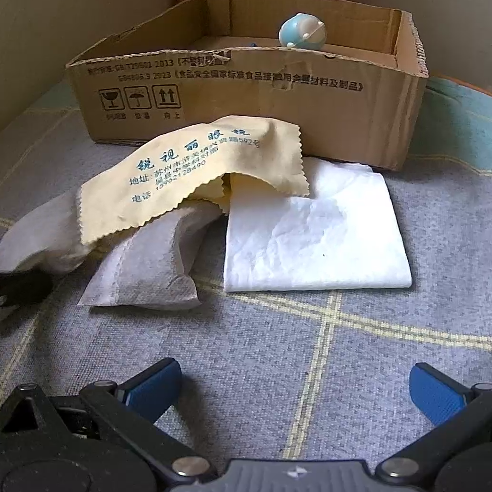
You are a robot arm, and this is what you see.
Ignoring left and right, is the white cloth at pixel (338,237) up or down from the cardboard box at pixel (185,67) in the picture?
down
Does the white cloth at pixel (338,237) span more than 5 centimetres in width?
yes
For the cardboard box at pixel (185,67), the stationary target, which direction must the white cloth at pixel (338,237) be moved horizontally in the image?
left
